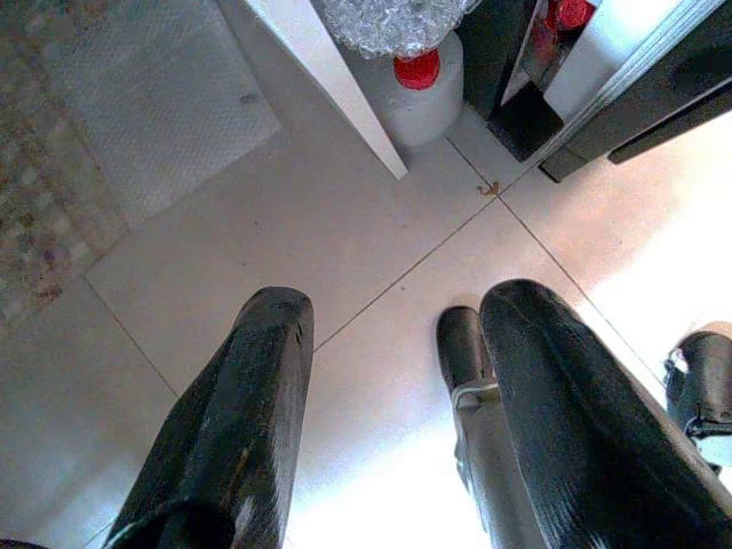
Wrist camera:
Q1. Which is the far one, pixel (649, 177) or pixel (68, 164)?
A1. pixel (68, 164)

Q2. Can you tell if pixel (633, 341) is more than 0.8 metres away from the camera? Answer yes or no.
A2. no

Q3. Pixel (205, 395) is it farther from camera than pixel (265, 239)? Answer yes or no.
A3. no

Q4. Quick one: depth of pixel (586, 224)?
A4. around 0.610 metres

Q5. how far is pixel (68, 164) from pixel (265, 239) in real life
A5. around 0.336 metres

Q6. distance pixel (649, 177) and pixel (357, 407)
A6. around 0.494 metres

